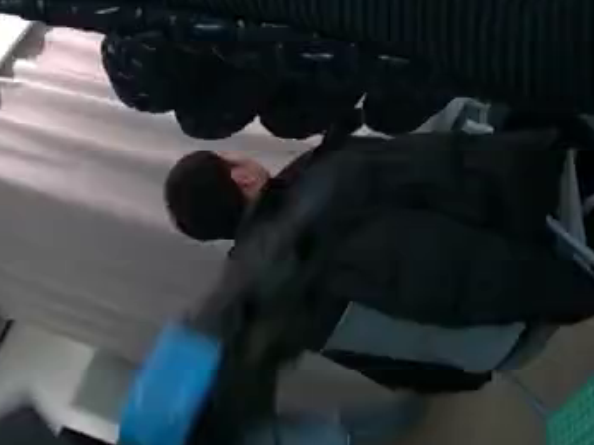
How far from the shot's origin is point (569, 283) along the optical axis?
1.14 metres

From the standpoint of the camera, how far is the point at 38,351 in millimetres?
4434

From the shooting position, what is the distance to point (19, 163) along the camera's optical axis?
305.6 centimetres

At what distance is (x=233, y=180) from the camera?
1.47 meters

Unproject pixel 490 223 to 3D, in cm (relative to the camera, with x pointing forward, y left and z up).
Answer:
(117.7, -31.4, 0.0)

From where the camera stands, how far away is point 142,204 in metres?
3.02

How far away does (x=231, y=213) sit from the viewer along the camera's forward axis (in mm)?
1468

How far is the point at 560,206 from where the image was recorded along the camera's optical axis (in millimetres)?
1379

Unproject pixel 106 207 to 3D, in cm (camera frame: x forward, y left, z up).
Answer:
(300.3, 85.2, 6.5)

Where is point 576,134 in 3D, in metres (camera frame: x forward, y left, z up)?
(1.565, -0.598, 0.193)

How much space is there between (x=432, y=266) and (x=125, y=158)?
2161mm

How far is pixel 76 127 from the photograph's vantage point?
120.16 inches

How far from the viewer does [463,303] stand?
44.67 inches
